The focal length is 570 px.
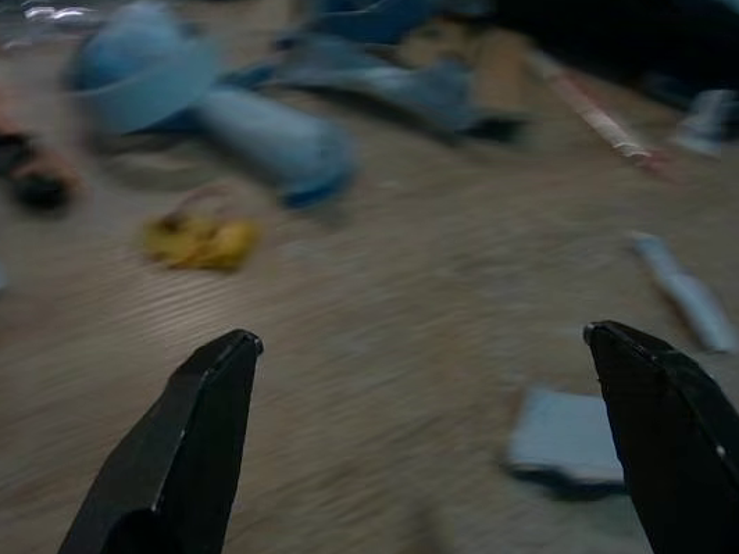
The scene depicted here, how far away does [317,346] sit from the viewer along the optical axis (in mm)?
205

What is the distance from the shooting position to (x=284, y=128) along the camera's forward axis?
254 millimetres

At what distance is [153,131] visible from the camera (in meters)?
0.287

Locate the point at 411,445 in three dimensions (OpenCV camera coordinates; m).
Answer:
(0.013, 0.053, 0.180)

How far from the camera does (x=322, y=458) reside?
176 millimetres

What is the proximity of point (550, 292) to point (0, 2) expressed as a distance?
0.415 meters

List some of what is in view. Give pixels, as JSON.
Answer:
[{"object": "pale scrap", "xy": [568, 433]}]

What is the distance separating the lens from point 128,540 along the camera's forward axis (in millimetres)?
63

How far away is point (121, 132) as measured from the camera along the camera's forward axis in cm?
26.9

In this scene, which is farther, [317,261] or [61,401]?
[317,261]

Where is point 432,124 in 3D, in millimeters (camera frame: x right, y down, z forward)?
(35, -84, 308)

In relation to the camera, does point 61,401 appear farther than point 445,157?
No

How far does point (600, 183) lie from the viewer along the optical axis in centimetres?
27.5

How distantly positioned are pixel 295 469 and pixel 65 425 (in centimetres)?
7.5

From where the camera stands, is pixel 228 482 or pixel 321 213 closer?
pixel 228 482

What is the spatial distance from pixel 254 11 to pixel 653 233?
311mm

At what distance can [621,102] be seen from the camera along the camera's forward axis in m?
0.330

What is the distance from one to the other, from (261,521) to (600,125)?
0.861ft
